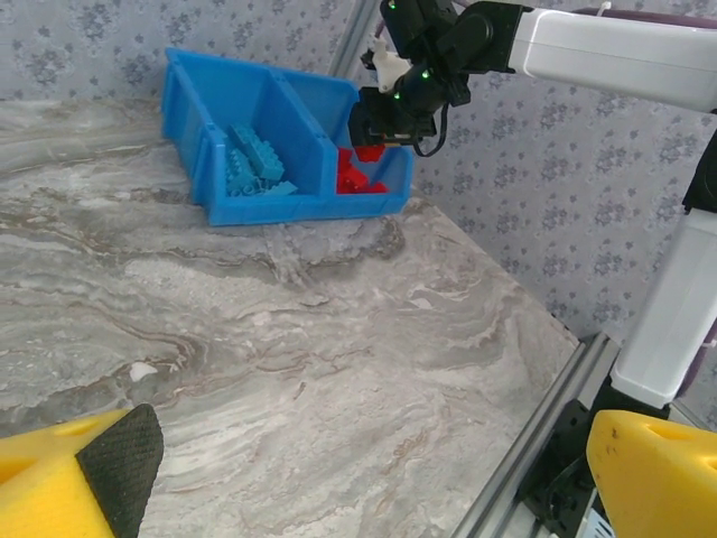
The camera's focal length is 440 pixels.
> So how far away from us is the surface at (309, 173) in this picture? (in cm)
About 59.2 cm.
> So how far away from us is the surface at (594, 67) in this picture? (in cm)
About 37.9 cm.
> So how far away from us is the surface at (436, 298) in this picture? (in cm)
About 63.9 cm.
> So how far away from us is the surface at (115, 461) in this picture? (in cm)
About 7.9 cm.
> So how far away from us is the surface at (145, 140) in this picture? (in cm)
About 59.8 cm.
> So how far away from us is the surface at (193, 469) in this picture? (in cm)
About 35.7 cm.
